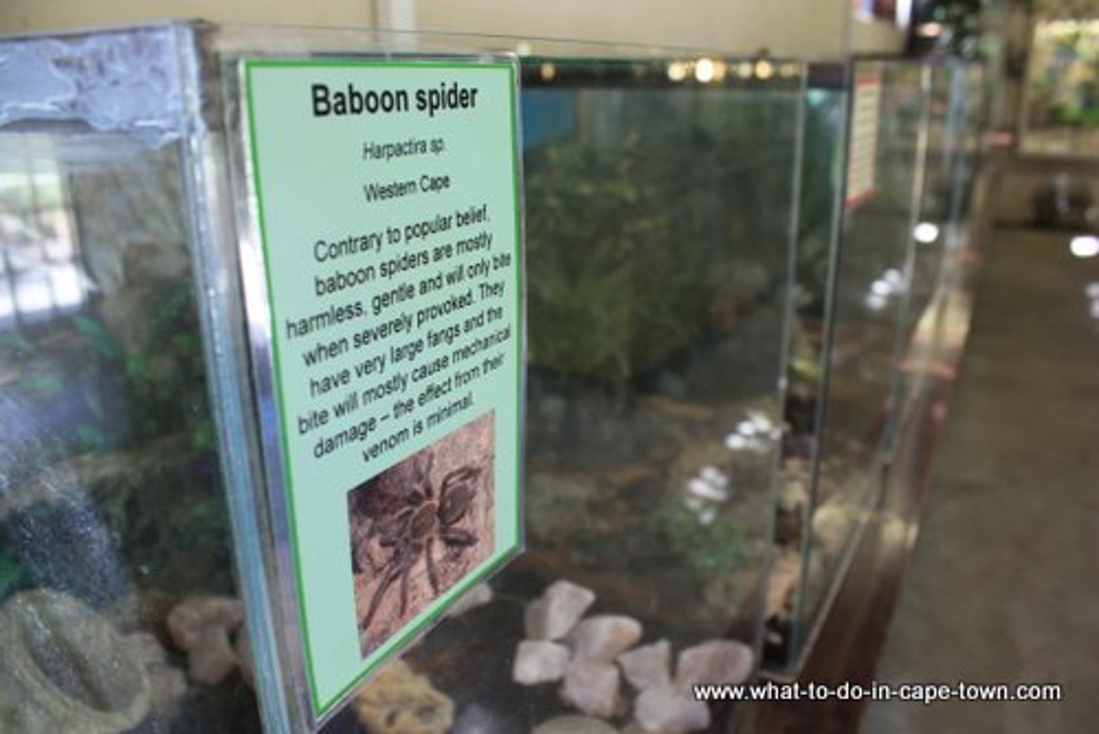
* **point-to-point distance the pebble at (715,664)–the spot at (739,260):** 40.1 centimeters
* **camera proximity the pebble at (715,664) vs the spot at (482,71):** the spot at (482,71)
* **range to the spot at (453,480):** 56.5 centimeters
* **the spot at (739,260) vs the spot at (18,398) farther:** the spot at (739,260)
* **point-to-point distance the spot at (453,480)–the spot at (482,71):** 16.8 centimeters
